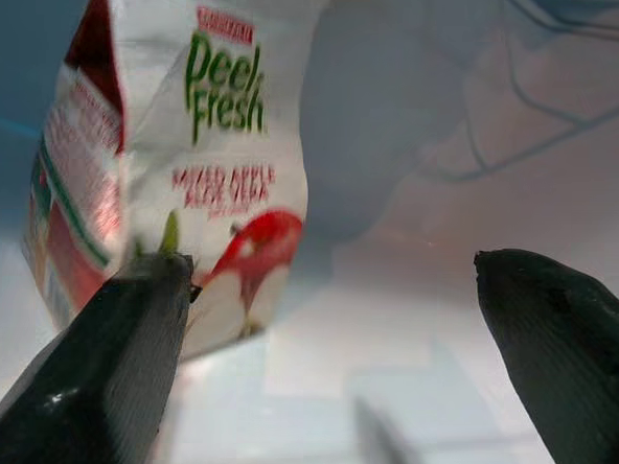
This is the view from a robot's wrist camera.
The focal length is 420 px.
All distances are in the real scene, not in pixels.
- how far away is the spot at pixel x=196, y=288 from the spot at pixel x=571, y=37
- About 279 mm
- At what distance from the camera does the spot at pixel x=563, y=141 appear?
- About 275 mm
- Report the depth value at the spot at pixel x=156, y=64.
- About 94 mm
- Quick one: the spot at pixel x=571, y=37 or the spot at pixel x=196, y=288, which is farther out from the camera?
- The spot at pixel x=571, y=37
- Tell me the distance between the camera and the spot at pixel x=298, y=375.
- About 146 mm
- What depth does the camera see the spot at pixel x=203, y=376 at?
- About 126 mm
